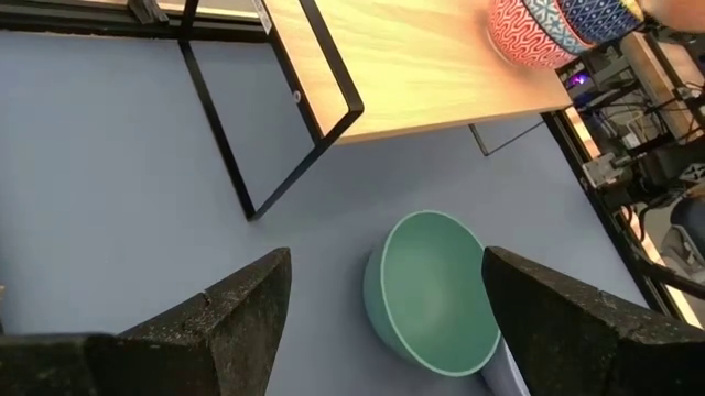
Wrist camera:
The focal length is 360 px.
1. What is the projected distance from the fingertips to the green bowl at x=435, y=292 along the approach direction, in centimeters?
24.0
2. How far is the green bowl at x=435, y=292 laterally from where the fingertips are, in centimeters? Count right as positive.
7.7
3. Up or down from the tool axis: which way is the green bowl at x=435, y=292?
down
